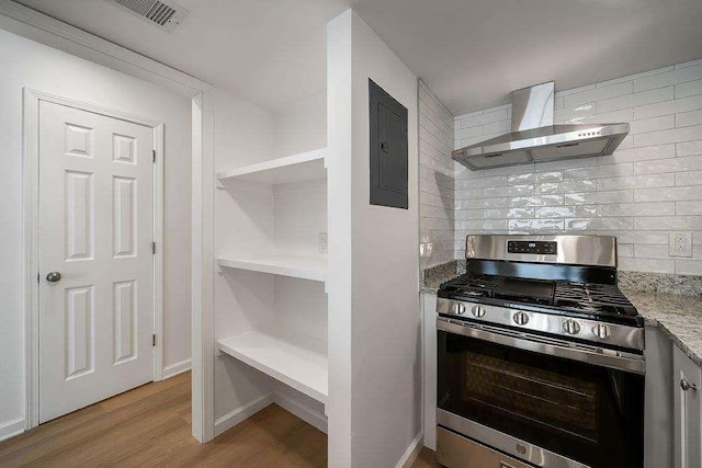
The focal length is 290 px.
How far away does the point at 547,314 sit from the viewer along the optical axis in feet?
4.06

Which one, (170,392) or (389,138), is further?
(170,392)

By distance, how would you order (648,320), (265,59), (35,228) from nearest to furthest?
1. (648,320)
2. (265,59)
3. (35,228)

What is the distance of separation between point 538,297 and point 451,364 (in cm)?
53

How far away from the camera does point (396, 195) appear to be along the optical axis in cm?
146

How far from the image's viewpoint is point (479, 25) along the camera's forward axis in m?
1.24

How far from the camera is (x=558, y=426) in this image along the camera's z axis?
1232 millimetres

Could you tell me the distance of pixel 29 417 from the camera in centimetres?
182

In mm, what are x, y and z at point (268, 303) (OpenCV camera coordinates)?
(-608, 507, 2119)

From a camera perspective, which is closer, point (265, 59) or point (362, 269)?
point (362, 269)

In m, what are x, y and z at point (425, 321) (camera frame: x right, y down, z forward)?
(0.44, 0.52, 1.70)

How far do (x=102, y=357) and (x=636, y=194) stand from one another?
368cm

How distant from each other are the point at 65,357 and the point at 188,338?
805 millimetres

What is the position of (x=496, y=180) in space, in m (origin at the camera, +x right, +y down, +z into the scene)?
(1.04, -0.38, 2.06)

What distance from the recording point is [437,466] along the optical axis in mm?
1546

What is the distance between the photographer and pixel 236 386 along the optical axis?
192cm

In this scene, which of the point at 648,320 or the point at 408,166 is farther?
the point at 408,166

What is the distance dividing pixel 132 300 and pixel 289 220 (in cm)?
146

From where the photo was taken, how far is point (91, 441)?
1.73 meters

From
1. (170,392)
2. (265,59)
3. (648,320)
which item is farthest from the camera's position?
(170,392)

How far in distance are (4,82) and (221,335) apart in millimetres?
2019

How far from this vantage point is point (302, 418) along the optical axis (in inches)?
77.6

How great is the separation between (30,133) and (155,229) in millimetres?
935
